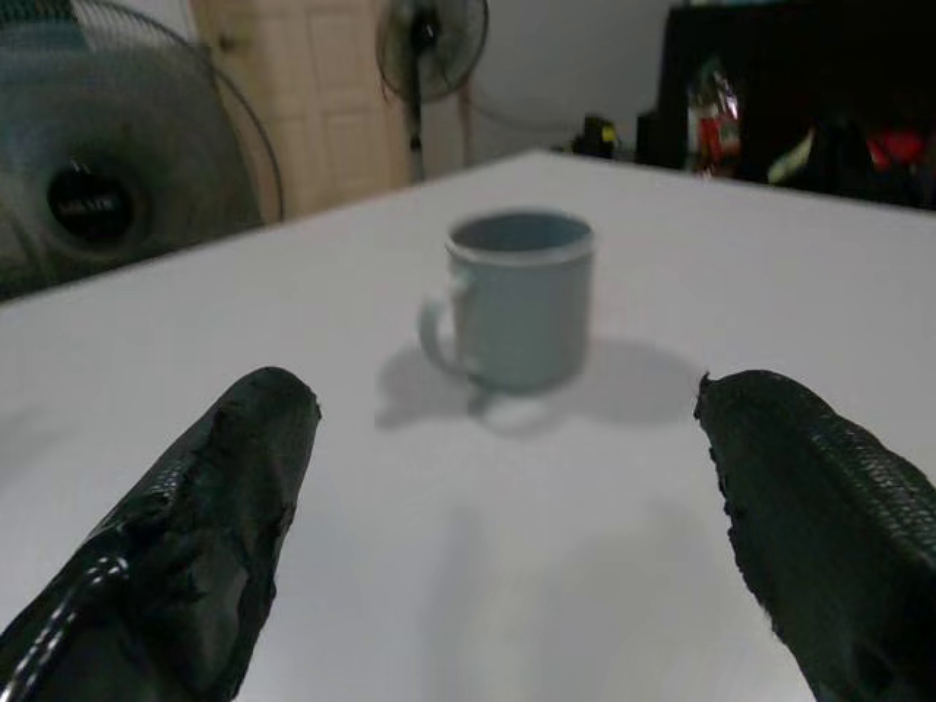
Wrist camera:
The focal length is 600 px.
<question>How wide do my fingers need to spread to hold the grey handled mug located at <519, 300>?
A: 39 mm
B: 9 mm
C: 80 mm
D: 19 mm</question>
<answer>C</answer>
